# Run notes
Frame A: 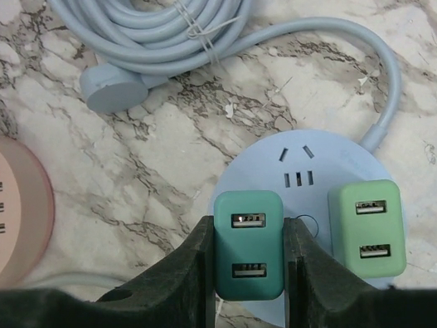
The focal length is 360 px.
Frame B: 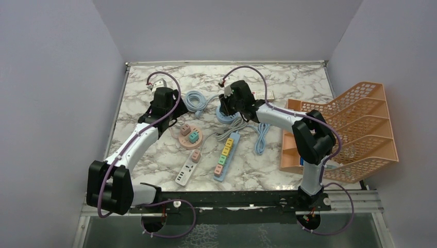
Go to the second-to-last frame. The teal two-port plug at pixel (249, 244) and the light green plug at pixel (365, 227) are 5.0 centimeters apart.
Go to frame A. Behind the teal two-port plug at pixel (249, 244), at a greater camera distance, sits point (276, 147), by 6.8 centimeters.
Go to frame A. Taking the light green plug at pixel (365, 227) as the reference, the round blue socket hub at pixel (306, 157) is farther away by 5.3 centimeters.
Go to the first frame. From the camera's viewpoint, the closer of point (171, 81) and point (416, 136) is point (416, 136).
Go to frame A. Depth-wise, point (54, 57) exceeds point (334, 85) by 4.0 centimeters.
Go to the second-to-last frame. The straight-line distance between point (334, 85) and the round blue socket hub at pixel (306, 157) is 6.0 centimeters.
